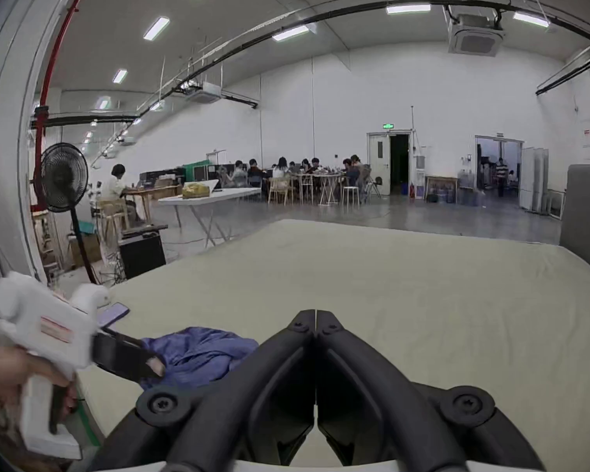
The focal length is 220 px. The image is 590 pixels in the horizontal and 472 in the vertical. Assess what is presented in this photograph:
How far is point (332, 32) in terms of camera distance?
468.9 cm

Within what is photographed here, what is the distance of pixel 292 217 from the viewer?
4.190 meters

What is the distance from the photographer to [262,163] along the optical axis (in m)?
8.848

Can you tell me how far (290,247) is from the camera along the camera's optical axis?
105.0cm

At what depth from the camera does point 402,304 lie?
54.5cm

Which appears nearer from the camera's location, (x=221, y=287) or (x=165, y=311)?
(x=165, y=311)

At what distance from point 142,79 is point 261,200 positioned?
6.945m

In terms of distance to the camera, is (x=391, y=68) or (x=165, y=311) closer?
(x=165, y=311)

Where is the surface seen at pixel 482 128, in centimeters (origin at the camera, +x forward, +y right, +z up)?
(446.3, 557.0, 317.2)

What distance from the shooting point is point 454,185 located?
5.100 meters

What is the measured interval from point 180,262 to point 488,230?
4105 mm

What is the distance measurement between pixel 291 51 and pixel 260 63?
1484mm

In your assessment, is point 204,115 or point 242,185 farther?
point 204,115

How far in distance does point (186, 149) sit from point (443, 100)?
1100.9 centimetres

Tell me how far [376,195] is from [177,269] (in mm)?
6774

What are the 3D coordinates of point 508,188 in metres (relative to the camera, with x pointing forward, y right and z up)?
(4.899, 7.030, 1.471)

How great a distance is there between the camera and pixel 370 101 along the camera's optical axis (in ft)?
19.938

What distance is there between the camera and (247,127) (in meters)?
8.814

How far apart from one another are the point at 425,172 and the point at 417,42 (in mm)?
4497

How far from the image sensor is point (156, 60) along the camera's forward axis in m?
4.905

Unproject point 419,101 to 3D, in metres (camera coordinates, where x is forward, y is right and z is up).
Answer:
(5.276, 3.799, 4.154)

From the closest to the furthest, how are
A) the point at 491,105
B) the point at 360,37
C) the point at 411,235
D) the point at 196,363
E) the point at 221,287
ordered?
the point at 196,363
the point at 221,287
the point at 411,235
the point at 491,105
the point at 360,37

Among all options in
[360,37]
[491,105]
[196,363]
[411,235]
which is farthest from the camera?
[360,37]
